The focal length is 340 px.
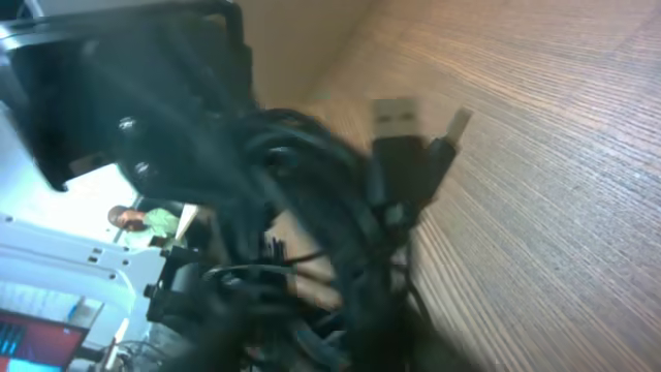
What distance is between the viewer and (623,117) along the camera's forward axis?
217mm

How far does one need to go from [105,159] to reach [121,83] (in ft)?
0.135

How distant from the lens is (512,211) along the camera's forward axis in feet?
0.822

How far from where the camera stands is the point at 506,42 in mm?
338

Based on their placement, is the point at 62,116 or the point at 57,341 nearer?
the point at 62,116

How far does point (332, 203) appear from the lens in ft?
0.302

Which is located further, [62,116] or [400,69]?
[400,69]

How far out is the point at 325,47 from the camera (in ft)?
2.590

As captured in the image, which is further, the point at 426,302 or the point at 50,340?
the point at 50,340

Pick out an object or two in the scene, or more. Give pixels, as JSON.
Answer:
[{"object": "plug", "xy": [408, 124]}]

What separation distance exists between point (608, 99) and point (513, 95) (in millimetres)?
79

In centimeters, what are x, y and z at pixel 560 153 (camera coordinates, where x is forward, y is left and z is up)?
(24.0, -16.9, 2.3)

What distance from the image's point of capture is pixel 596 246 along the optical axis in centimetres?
19.6

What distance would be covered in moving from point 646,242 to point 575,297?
1.81 inches

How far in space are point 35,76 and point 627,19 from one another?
35.5 cm

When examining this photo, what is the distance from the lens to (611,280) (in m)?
0.183

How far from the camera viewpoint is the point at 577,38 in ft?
0.893

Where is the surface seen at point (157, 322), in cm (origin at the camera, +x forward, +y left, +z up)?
(33.2, 17.0, -13.8)
